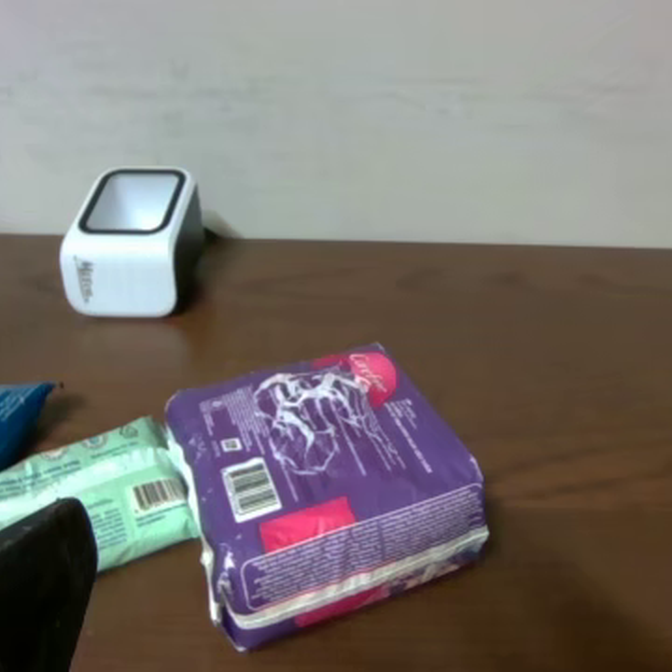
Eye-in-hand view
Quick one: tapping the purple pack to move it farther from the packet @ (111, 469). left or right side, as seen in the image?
Left

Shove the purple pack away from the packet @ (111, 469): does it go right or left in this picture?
Right

